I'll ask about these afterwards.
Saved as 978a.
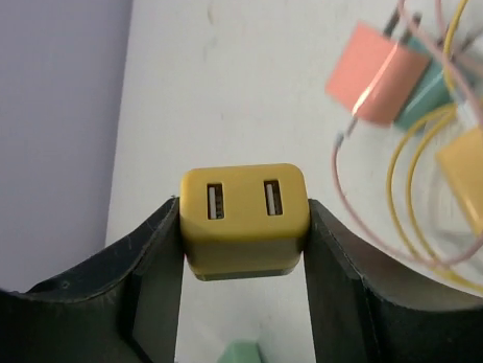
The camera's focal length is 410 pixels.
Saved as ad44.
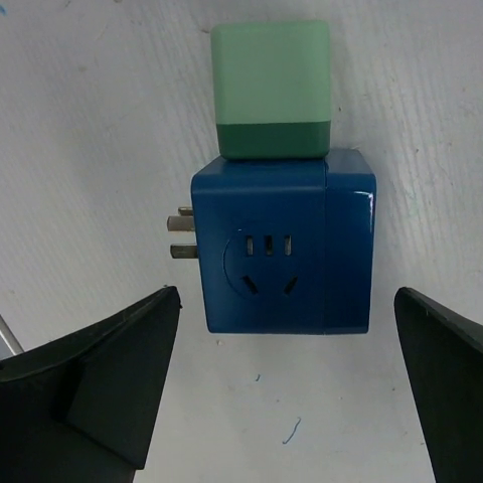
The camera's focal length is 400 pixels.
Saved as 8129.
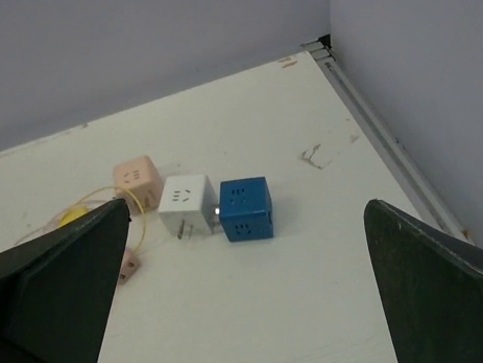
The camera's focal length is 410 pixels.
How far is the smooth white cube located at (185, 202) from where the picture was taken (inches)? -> Looking through the camera, the smooth white cube located at (185, 202) is about 20.6 inches away.
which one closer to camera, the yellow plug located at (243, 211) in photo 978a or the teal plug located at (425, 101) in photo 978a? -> Depth-wise, of the yellow plug located at (243, 211) in photo 978a and the teal plug located at (425, 101) in photo 978a, the nearer is the yellow plug.
